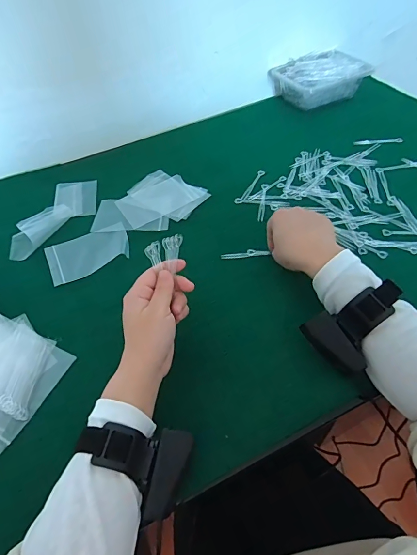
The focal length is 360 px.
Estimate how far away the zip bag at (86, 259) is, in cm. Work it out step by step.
Edge pixels: (49, 268), (128, 241)
True size ~ 12.3 cm
Size in the image = sqrt((128 - 49)**2 + (268 - 241)**2) = 83 px
Depth = focal length * true size / size in the image = 360 * 12.3 / 83 = 53.3 cm
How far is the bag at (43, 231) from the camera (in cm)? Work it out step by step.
Edge pixels: (9, 259), (66, 206)
True size ~ 12.0 cm
Size in the image = sqrt((66 - 9)**2 + (259 - 206)**2) = 78 px
Depth = focal length * true size / size in the image = 360 * 12.0 / 78 = 55.4 cm
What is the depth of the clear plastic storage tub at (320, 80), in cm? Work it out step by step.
Edge pixels: (274, 93), (370, 65)
True size ~ 21.0 cm
Size in the image = sqrt((370 - 274)**2 + (93 - 65)**2) = 100 px
Depth = focal length * true size / size in the image = 360 * 21.0 / 100 = 75.6 cm
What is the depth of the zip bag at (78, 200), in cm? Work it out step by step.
Edge pixels: (54, 199), (96, 199)
True size ~ 7.2 cm
Size in the image = 96 - 54 = 42 px
Depth = focal length * true size / size in the image = 360 * 7.2 / 42 = 61.7 cm
